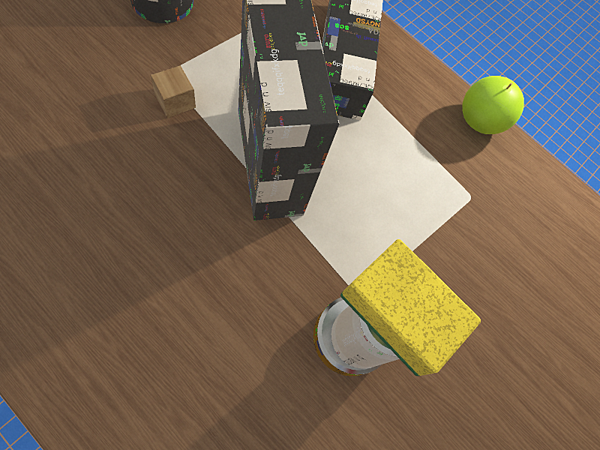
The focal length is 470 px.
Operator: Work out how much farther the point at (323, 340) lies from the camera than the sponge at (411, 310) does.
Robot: 14.3 centimetres
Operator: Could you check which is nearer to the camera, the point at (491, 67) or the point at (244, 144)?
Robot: the point at (244, 144)
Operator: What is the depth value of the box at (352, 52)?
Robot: 61.0 centimetres
